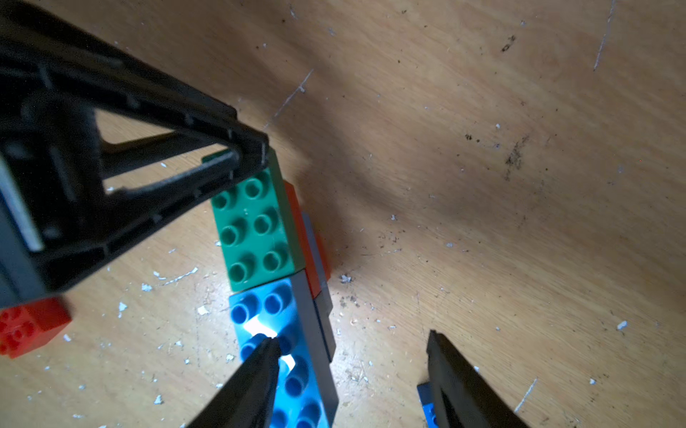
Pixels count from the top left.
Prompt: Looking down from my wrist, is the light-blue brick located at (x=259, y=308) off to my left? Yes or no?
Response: yes

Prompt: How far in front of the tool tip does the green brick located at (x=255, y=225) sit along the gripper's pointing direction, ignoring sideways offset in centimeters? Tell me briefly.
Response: 3.3 centimeters more.

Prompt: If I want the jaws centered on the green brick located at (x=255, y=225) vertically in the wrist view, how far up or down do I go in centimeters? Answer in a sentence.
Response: Move 3.4 centimeters up.

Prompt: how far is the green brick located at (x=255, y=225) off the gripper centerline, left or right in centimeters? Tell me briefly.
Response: Close to 4.2 centimeters to the left.

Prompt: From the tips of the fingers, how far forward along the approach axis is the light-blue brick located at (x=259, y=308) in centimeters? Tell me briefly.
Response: The light-blue brick located at (x=259, y=308): 1.6 centimeters.

